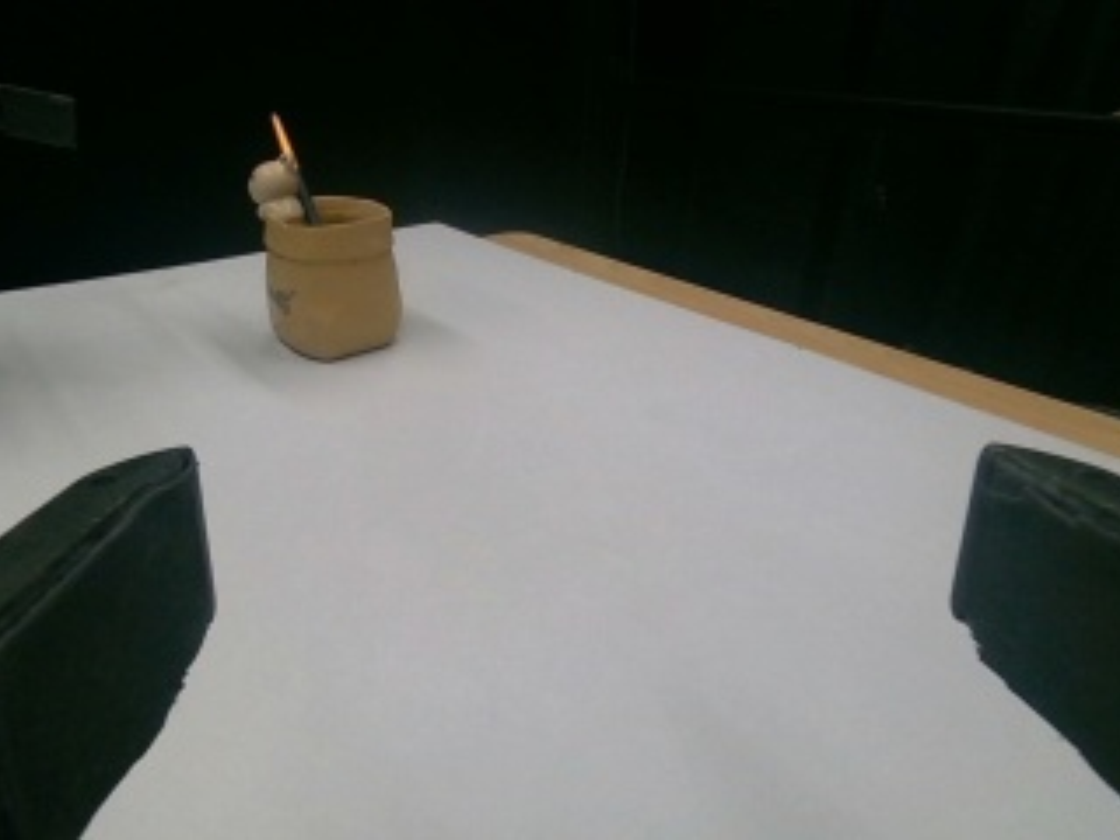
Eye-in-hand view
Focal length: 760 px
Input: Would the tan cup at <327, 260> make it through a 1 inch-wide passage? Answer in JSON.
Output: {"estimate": false}
